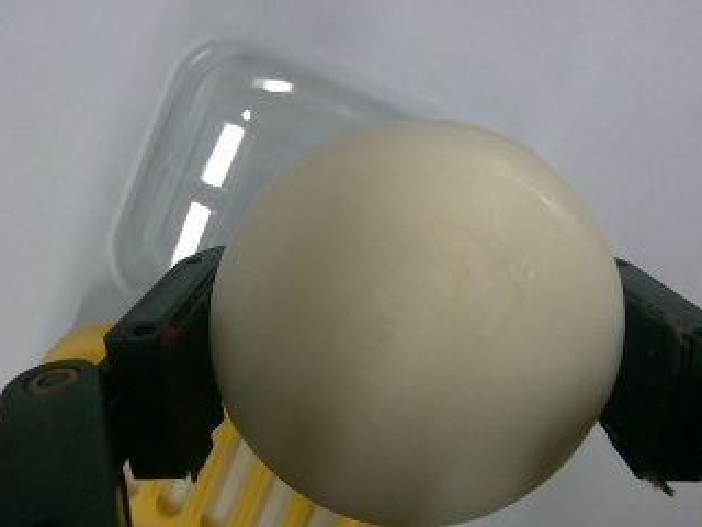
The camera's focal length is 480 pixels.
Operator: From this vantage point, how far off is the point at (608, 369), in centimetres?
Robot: About 7.3 centimetres.
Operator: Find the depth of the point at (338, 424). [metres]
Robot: 0.071 metres or so.
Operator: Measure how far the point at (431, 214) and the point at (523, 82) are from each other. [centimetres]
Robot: Around 11.7 centimetres, point to point.
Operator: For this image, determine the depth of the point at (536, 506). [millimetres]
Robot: Around 175 millimetres.
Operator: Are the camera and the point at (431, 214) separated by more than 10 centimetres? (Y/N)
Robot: N.
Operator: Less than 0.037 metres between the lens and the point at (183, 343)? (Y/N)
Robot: N.
